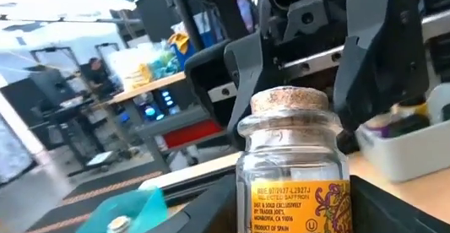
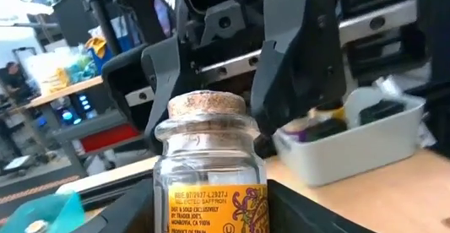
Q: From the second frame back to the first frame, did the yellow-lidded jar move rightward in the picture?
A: yes
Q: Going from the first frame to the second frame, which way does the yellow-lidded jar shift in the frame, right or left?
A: left
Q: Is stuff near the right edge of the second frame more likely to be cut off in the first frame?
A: yes
